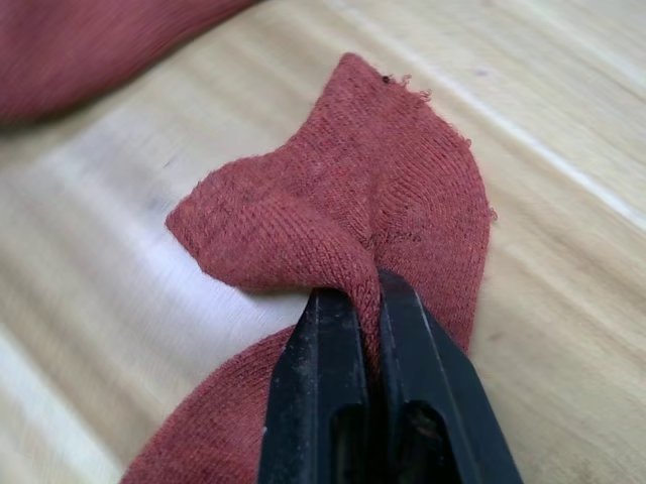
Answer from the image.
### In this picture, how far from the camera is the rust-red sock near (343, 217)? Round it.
10 cm.

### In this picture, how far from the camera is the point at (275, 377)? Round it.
6 cm.

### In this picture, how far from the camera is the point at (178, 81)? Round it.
12 cm.

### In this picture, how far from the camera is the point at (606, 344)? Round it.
10 cm.

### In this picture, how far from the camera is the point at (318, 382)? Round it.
6 cm.

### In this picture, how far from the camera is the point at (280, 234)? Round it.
9 cm.

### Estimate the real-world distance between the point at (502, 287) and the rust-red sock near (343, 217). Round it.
4 cm.

